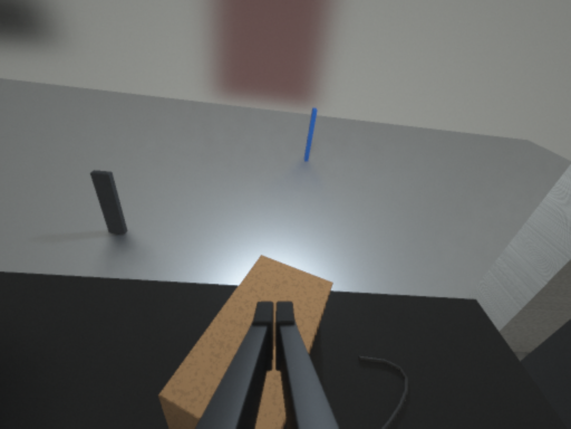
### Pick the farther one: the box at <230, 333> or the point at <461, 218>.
Depth comparison of the box at <230, 333> and the point at <461, 218>: the farther is the point at <461, 218>.

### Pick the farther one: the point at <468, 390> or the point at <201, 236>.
Depth comparison of the point at <468, 390> and the point at <201, 236>: the farther is the point at <201, 236>.

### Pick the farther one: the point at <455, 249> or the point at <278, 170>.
Depth comparison of the point at <455, 249> and the point at <278, 170>: the farther is the point at <278, 170>.

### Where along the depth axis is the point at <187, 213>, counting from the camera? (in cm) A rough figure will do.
The depth at the point at <187, 213> is 199cm.

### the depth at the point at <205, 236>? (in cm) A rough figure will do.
From the look of it, the point at <205, 236> is 182cm from the camera.

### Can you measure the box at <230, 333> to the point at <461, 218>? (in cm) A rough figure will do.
The box at <230, 333> and the point at <461, 218> sit about 266cm from each other.

